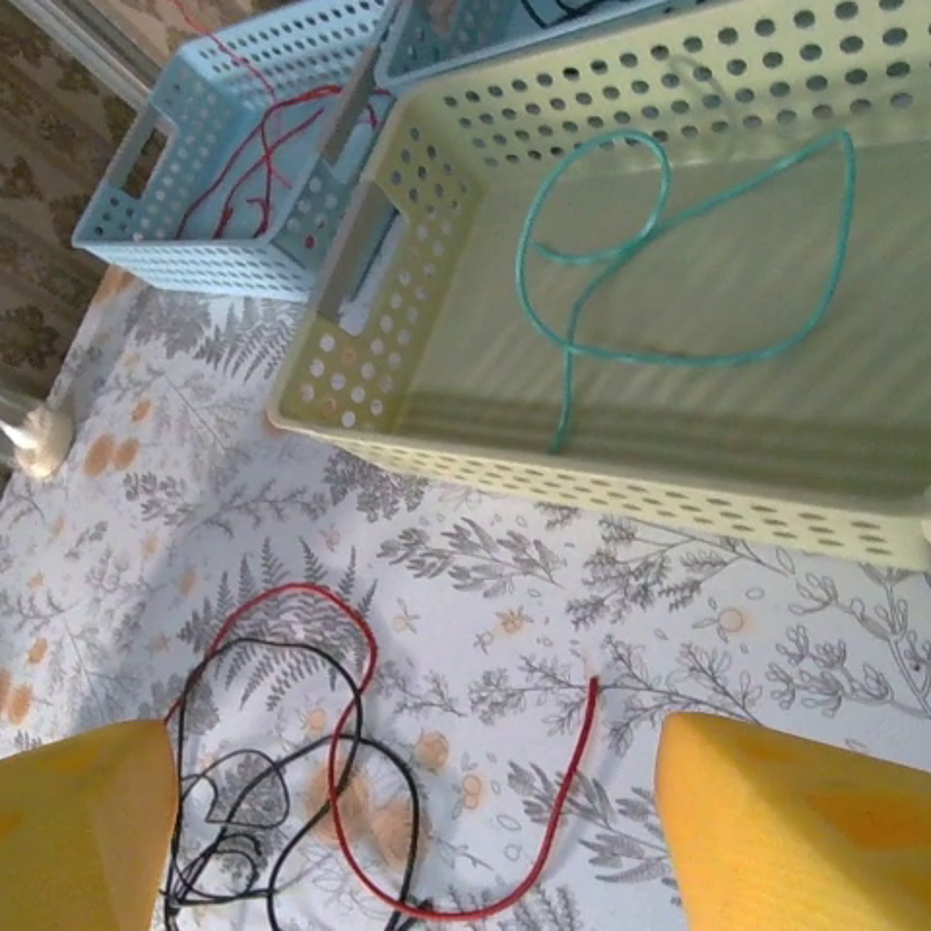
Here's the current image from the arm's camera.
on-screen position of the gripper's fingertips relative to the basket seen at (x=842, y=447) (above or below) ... below
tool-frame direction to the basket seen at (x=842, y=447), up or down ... down
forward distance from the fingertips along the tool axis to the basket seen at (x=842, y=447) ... 0.195m
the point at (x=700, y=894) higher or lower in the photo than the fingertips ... lower
